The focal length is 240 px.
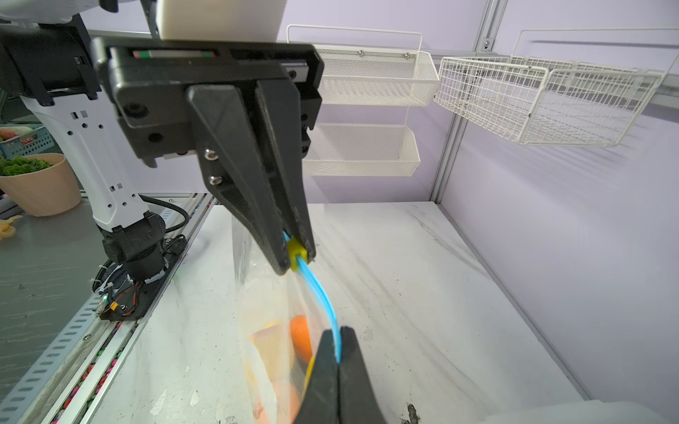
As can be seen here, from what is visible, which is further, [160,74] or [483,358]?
[483,358]

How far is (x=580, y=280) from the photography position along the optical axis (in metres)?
0.40

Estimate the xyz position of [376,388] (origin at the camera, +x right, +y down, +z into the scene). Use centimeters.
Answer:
(6.3, 26.2, 36.2)

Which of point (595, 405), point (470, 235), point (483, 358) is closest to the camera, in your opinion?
point (595, 405)

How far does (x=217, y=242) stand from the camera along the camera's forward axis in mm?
598

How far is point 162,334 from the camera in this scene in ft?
1.35

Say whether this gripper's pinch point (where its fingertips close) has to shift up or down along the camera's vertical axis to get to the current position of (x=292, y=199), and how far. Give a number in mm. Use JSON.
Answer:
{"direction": "up", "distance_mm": 53}

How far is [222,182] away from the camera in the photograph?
0.435ft

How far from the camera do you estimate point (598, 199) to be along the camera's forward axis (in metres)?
0.37

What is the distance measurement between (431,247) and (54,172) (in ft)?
3.27

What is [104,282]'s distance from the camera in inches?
19.27

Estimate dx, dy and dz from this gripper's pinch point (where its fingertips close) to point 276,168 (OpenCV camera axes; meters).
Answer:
(-0.027, -0.067, 0.020)

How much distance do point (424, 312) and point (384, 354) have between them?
120 mm

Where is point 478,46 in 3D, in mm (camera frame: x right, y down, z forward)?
(359, -372, 597)

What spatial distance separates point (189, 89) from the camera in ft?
0.32

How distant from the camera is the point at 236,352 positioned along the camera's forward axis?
393 millimetres

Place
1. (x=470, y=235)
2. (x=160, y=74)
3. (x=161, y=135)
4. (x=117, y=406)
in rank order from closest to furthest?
(x=160, y=74) < (x=161, y=135) < (x=117, y=406) < (x=470, y=235)

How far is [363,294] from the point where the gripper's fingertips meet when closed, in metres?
0.42

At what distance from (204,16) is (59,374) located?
0.55 m

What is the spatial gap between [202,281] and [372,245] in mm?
396

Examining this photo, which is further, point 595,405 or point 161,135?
point 595,405

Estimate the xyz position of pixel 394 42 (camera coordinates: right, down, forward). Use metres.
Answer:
(0.144, -0.368, 0.580)

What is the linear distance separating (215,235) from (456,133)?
0.73 meters

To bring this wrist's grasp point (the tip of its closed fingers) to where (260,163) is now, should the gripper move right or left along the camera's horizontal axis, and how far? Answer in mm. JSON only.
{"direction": "left", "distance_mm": 32}

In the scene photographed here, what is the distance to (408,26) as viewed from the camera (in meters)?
0.57

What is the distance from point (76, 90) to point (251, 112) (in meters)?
0.37

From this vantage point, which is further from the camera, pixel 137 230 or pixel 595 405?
pixel 137 230
